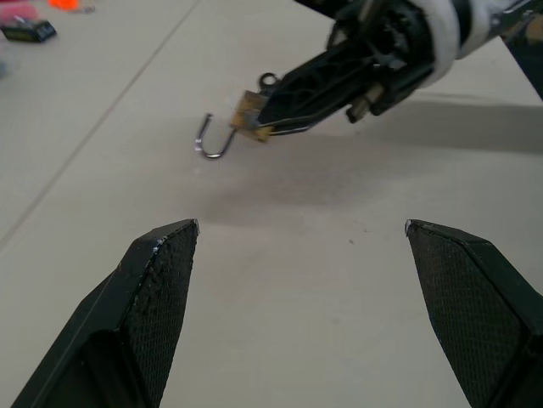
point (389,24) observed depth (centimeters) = 17.1
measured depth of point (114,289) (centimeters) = 6.3
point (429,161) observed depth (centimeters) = 24.0
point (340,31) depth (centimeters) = 18.5
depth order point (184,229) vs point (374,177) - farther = point (374,177)
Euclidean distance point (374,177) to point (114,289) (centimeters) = 20.0
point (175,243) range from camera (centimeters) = 8.3
